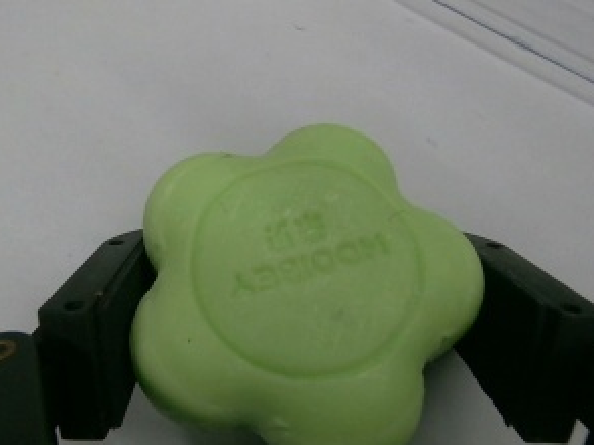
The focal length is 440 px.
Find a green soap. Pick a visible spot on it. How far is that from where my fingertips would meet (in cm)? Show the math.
Where the fingertips would meet: at (294, 268), depth ≈ 11.2 cm
Green soap: at (316, 292), depth ≈ 6.6 cm
Ahead = object depth - fingertip depth = 6.6 - 11.2 = -4.6 cm
Right of the fingertips ≈ 0.0 cm
Down from the fingertips ≈ 0.1 cm
Total distance = √(ahead² + right² + down²) = √((-4.6)² + 0.0² + 0.1²) = 4.6 cm
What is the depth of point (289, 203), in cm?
6.9
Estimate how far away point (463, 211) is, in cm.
11.5
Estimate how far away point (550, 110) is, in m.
0.126
